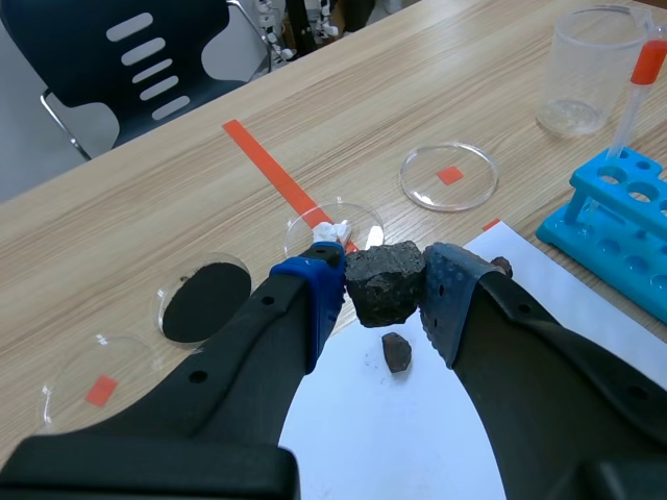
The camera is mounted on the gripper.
Q1. Is the rough dark-grey mineral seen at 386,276 wider than a width of 1 cm? True or false?
A1. true

Q2. Moving the white paper seen at 371,432 so it sits at the rough dark-grey mineral: farther from the camera, or closer to the camera?
A2. closer

Q3. On the screen, which way vertically is the white paper seen at 371,432 from the rough dark-grey mineral? Up or down?
A3. down

